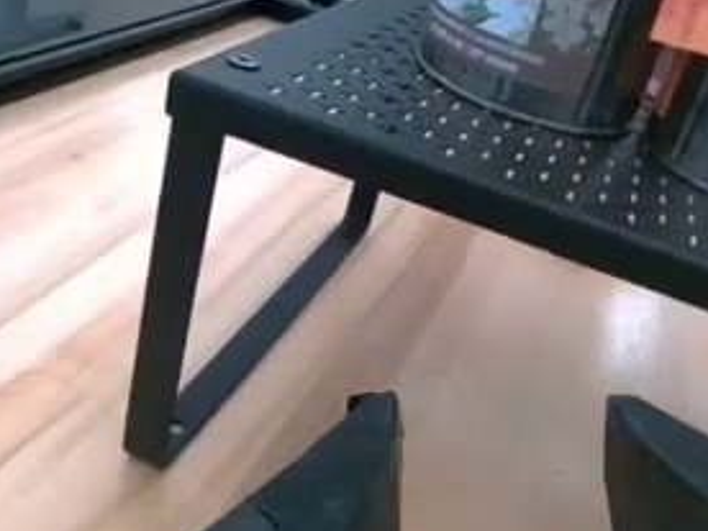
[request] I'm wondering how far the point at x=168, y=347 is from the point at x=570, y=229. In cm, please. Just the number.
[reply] 12.7
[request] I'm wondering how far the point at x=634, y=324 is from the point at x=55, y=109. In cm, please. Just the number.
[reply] 33.8
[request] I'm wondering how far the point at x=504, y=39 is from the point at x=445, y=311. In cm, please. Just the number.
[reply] 17.6
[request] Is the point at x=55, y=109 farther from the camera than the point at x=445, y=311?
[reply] Yes.
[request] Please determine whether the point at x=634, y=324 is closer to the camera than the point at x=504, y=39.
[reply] No.
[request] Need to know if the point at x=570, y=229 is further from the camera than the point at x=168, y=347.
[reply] No.
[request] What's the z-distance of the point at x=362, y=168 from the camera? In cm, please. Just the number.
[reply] 20.3
